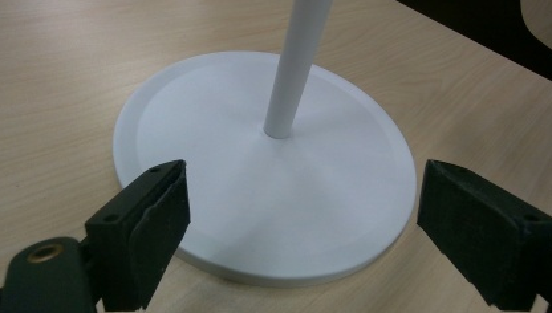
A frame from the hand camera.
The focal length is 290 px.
1. how far away is the spot at pixel <109, 45> from the camera in this shot
Use inches. Round it. Tell me briefly.
Measured from the camera, the spot at pixel <109, 45> is 10 in away.
2. How far into the scene is the white stand at <260, 190>, counting from the camera in inches? Round it. Tell me briefly.
The camera is separated from the white stand at <260, 190> by 7 in.
3. Report the depth value at the spot at pixel <500, 122>. Use inches. Round it. Tell me briefly.
The estimated depth of the spot at pixel <500, 122> from the camera is 12 in.
